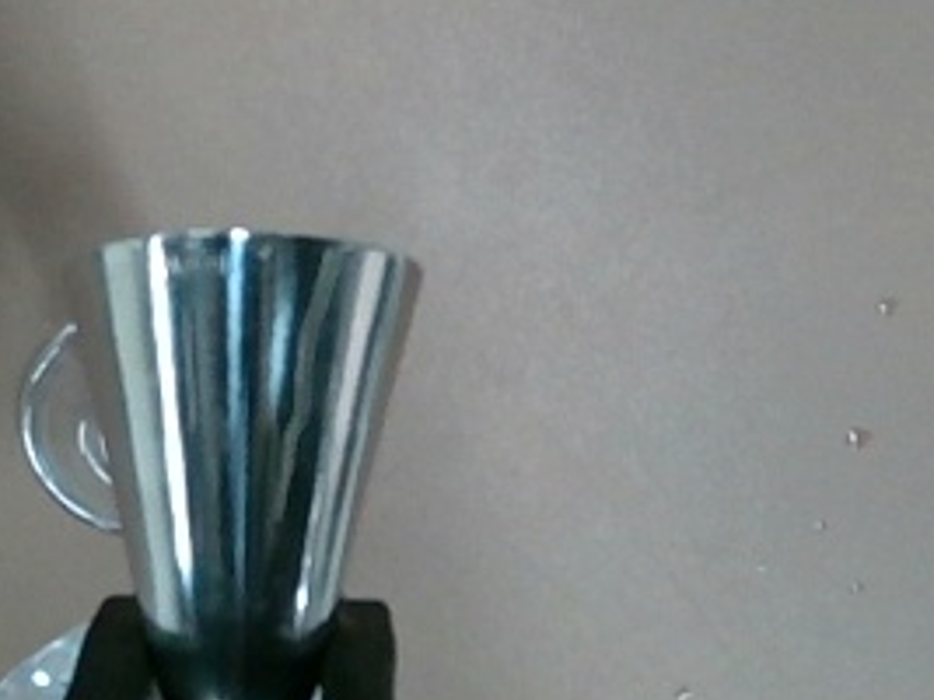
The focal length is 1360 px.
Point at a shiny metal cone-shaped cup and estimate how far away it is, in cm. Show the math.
Pixel: (239, 348)
Endpoints: (154, 656), (260, 231)
Size in pixels = sqrt((260 - 154)**2 + (656 - 231)**2) = 438 px
Physical size ~ 4.7 cm
Distance = focal length * physical size / size in pixels = 1360 * 4.7 / 438 = 14.6 cm
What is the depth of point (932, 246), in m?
0.346
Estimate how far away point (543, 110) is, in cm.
32.2
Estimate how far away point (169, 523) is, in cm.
13.9
